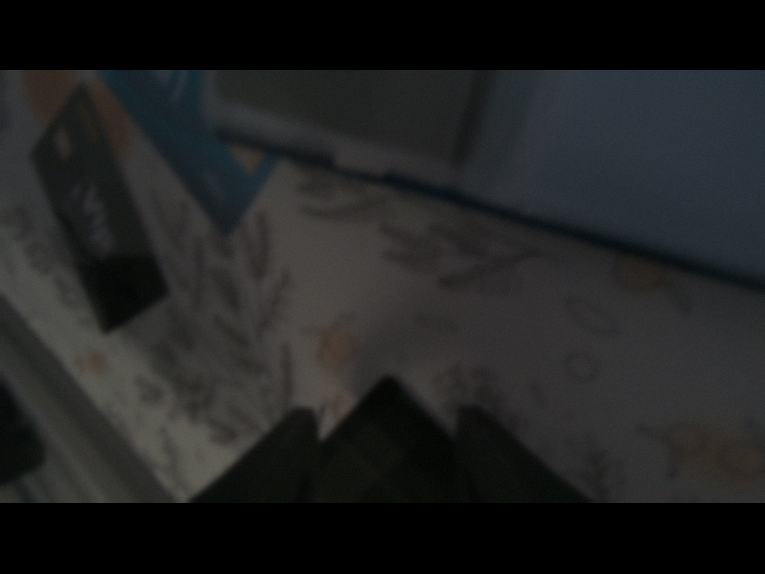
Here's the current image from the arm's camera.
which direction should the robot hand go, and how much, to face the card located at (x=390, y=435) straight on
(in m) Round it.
Left by 0.00 metres / down by 0.01 metres.
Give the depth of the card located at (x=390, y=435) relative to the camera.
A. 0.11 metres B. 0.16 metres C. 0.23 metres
A
